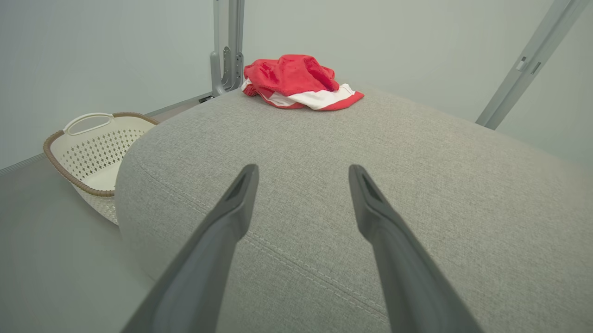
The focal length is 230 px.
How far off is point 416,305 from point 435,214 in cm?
21.7

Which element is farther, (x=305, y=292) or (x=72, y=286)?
(x=72, y=286)

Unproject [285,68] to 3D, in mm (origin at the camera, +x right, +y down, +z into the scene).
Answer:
(-17, -151, 372)

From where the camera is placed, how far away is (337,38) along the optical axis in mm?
804

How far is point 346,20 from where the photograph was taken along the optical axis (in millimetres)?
764

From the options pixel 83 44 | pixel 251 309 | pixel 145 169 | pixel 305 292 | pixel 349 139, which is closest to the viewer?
pixel 305 292

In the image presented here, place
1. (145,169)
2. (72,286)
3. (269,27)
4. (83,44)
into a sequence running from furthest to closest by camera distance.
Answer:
(269,27) > (83,44) > (72,286) > (145,169)

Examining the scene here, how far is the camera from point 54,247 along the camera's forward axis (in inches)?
17.13

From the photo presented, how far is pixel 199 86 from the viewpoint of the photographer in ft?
2.98

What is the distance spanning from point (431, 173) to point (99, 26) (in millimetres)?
805

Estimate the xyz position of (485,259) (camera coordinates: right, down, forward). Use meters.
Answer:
(0.177, 0.094, 0.204)

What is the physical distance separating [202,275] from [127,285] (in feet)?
1.66

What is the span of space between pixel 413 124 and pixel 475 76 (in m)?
0.50

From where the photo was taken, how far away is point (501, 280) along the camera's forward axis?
193mm

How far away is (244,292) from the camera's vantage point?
0.713ft

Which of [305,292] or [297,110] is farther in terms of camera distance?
[297,110]

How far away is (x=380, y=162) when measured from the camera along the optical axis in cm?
28.3

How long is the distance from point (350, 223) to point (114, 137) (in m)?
0.72

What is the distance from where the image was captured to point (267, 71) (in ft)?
1.18

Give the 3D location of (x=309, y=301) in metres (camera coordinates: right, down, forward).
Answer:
(0.012, 0.126, 0.197)

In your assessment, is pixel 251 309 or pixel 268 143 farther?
pixel 268 143

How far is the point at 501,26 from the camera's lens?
591 millimetres

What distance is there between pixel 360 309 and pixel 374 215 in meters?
0.15
